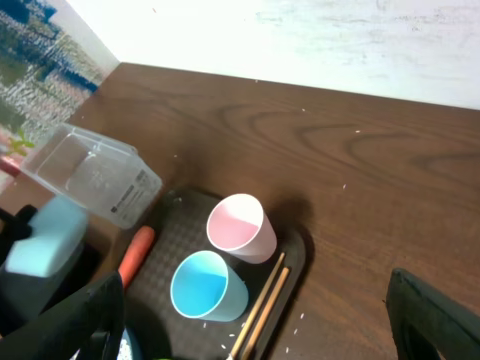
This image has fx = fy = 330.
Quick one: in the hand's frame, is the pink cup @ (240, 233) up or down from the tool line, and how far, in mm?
174 millimetres down.
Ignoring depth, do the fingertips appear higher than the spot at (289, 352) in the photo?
Yes.
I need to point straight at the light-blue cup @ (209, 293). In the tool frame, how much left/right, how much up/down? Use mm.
66 millimetres left, 239 millimetres down.
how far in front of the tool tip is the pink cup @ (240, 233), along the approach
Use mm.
About 289 millimetres.
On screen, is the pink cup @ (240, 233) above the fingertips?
Yes.
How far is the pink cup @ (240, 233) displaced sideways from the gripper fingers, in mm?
26 millimetres left.
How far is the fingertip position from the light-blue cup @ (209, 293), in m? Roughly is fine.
About 0.35 metres.
